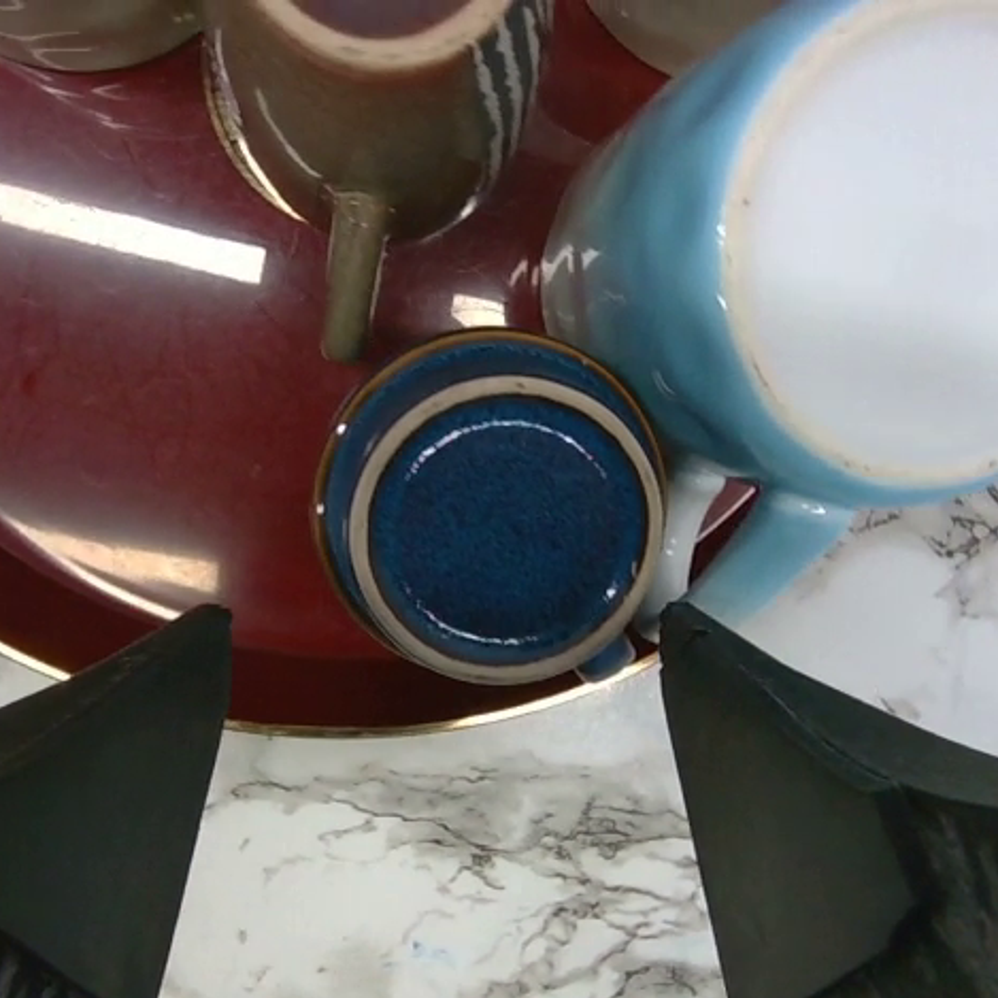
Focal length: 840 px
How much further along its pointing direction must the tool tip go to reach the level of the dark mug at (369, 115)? Roughly 4.2 centimetres
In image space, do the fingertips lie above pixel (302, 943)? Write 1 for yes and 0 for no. 1
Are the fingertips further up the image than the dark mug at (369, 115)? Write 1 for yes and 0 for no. 0
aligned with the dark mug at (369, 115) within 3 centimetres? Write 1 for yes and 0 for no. 0
